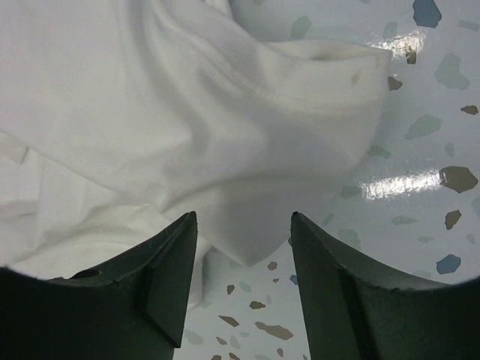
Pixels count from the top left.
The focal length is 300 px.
- If I wanted my jaws lined up with the white cloth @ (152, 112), how far would I slide sideways? Round it.
- left: 6 centimeters
- Along the approach direction, how far is the white cloth past the fingertips? Round it.
- approximately 7 centimeters
